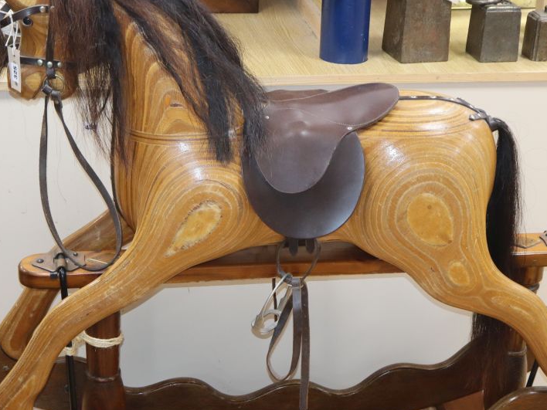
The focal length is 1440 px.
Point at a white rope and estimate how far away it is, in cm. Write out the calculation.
Pixel: (92, 343)
Opposite edges: (62, 351), (123, 337)
Span in the image = sqrt((123 - 62)^2 + (351 - 337)^2) = 63 px
Actual span ≈ 12.3 cm
Distance from the camera = focal length * actual span / span in the image = 1440 * 12.3 / 63 = 281.1 cm
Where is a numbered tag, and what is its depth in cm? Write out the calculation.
Pixel: (14, 69)
Opposite edges: (11, 45), (18, 92)
Span in the image = sqrt((18 - 11)^2 + (92 - 45)^2) = 48 px
Actual span ≈ 8.3 cm
Distance from the camera = focal length * actual span / span in the image = 1440 * 8.3 / 48 = 249.0 cm
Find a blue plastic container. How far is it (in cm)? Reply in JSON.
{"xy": [346, 9], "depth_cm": 311.5}
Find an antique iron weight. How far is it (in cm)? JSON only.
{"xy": [416, 22], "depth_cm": 311.2}
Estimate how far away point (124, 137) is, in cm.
260.4
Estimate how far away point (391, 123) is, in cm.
262.6
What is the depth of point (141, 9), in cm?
248.7
